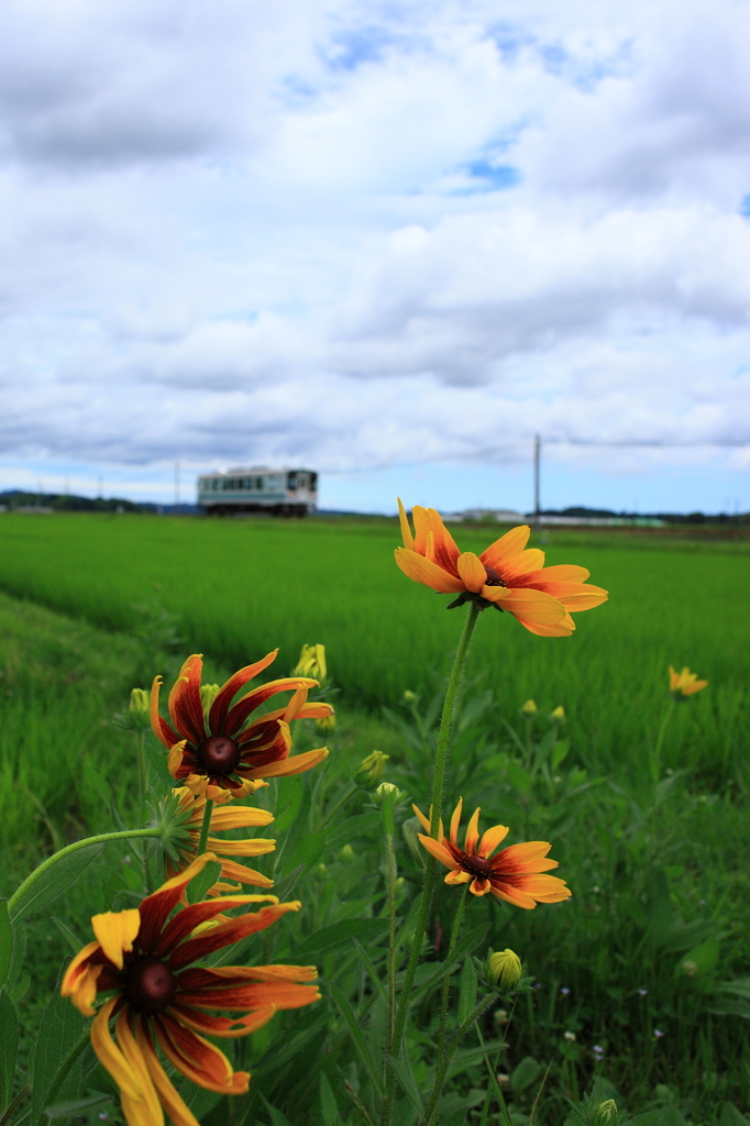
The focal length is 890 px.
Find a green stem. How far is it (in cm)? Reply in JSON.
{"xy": [392, 933], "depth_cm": 45.1}
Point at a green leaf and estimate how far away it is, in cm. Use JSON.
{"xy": [357, 1036], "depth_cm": 43.2}
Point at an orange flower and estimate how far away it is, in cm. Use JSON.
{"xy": [497, 574], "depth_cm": 44.9}
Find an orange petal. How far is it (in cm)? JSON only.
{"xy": [427, 572], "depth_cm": 40.5}
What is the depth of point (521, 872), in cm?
46.4
